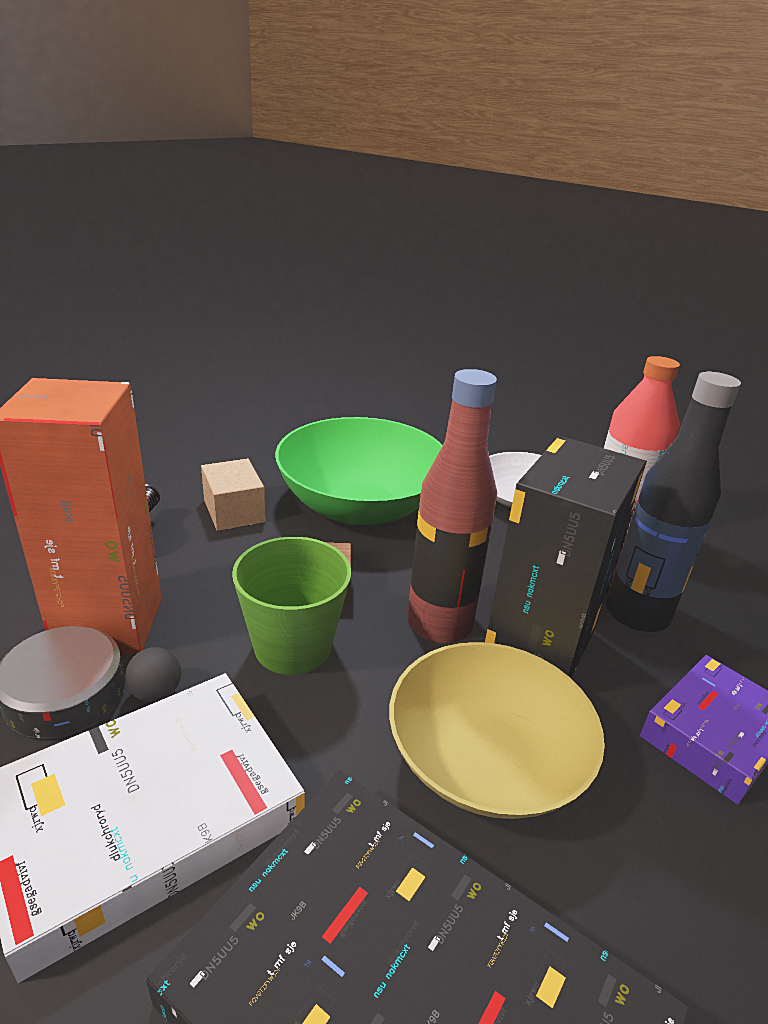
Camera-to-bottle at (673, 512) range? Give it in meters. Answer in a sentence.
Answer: The bottle at (673, 512) lies at roughly 0.552 m from the camera.
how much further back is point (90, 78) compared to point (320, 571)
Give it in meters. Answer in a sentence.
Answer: Point (90, 78) is farther from the camera than point (320, 571) by 2.893 m.
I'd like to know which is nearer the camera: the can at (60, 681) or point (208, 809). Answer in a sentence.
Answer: The nearer to the camera, of the can at (60, 681) and point (208, 809), is point (208, 809).
